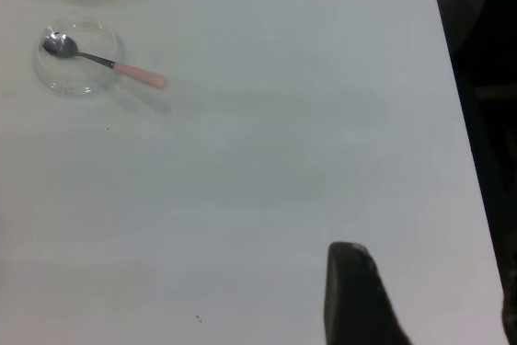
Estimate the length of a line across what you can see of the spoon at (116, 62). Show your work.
Actual size ~ 12.6 cm
Edge pixels: (43, 40), (165, 77)
Size in the image = sqrt((165 - 43)**2 + (77 - 40)**2) = 127 px
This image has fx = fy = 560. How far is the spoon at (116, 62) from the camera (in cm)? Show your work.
Depth = focal length * actual size / size in the image = 560 * 12.6 / 127 = 55.6 cm
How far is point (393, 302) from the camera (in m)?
0.456
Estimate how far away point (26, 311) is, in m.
0.437
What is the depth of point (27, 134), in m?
0.508
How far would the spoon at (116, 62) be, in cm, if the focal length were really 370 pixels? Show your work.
Depth = focal length * actual size / size in the image = 370 * 12.6 / 127 = 36.7 cm
